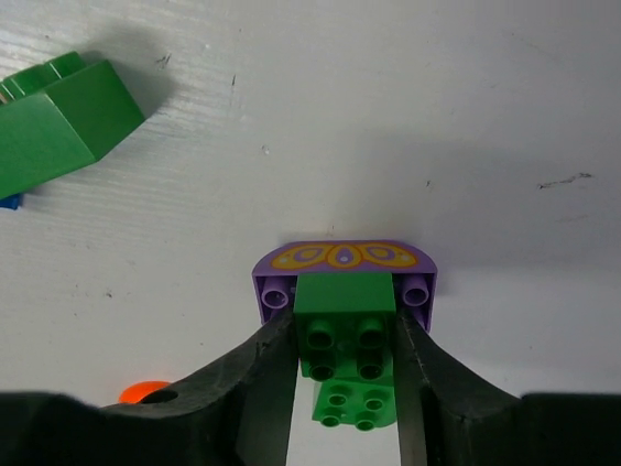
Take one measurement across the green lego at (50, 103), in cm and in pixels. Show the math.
Physical span: about 2.7 cm
Edges: (35, 66), (77, 168)
Span in the image = sqrt((77 - 35)^2 + (168 - 66)^2) = 110 px
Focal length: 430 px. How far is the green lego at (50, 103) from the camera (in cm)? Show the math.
Depth = focal length * physical span / span in the image = 430 * 2.7 / 110 = 10.6 cm
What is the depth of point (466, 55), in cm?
12.3
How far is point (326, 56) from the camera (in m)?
0.122
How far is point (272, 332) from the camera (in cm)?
11.6
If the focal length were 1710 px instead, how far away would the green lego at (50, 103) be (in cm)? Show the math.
Depth = focal length * physical span / span in the image = 1710 * 2.7 / 110 = 42.0 cm
